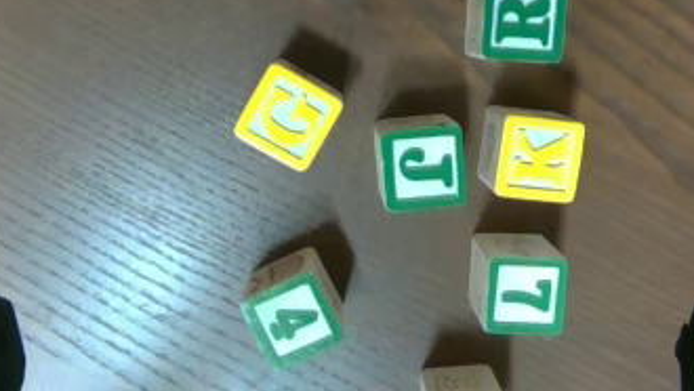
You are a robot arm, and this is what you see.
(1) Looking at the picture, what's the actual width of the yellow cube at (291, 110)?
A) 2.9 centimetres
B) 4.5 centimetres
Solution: A
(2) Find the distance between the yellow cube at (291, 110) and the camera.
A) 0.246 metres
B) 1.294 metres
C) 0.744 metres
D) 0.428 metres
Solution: A
